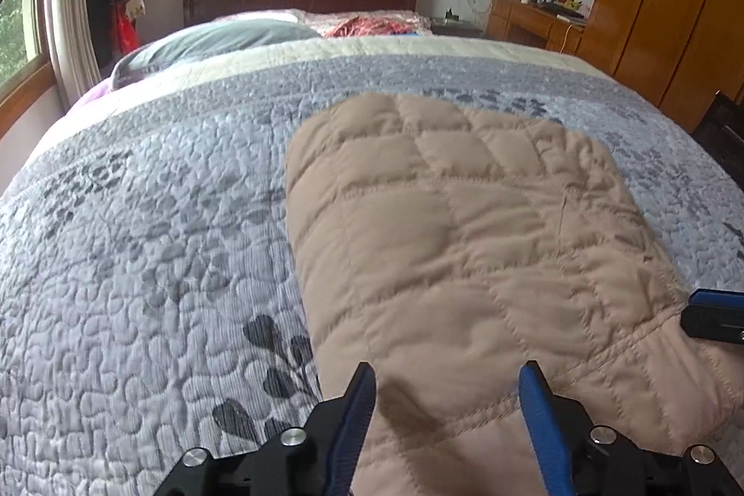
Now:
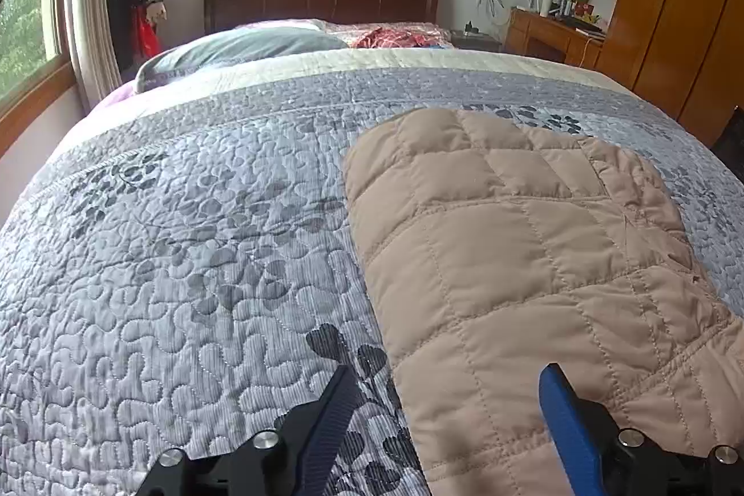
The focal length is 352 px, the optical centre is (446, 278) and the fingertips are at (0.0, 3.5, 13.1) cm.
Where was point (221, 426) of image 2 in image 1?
[166, 414]
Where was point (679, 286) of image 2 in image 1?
[624, 266]
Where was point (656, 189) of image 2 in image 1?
[605, 171]
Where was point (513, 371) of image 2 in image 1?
[414, 357]
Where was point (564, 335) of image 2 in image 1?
[472, 320]
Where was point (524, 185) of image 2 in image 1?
[450, 167]
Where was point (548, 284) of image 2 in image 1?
[459, 268]
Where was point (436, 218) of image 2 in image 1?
[353, 203]
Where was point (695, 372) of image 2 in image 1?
[642, 360]
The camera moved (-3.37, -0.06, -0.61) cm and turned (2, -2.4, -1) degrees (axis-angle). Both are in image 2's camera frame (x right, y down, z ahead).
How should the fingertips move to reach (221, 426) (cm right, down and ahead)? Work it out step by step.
Match in image 1: (166, 414)
Lens distortion: too large to triangulate
Depth by eye ≈ 15.6 cm
Right of the camera ≈ -12.8 cm
Down from the camera ≈ 8.4 cm
Offset = (right, down, depth) - fingertips = (-12.8, 8.4, 15.6) - (0.0, 3.5, 13.1) = (-12.8, 4.9, 2.5) cm
Would closing now pinch that exact spot? no
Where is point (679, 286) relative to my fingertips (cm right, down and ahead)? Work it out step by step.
Match in image 1: (624, 266)
Lens distortion: too large to triangulate
Depth by eye ≈ 16.6 cm
Right of the camera ≈ 13.0 cm
Down from the camera ≈ 0.5 cm
Offset = (right, down, depth) - fingertips = (13.0, 0.5, 16.6) - (0.0, 3.5, 13.1) = (13.0, -3.0, 3.5) cm
Would closing now pinch that exact spot? no
